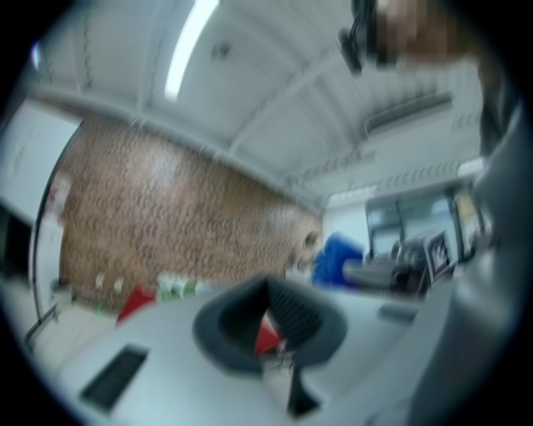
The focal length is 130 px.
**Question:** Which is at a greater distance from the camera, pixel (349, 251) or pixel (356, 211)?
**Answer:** pixel (356, 211)

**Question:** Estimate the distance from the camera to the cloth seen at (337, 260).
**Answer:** 0.19 metres

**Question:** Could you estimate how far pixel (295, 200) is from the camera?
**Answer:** 3.62 metres

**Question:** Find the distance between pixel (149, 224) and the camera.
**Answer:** 1.33 metres

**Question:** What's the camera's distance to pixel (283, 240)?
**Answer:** 2.96 metres

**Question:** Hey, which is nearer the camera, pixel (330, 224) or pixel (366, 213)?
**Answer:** pixel (366, 213)

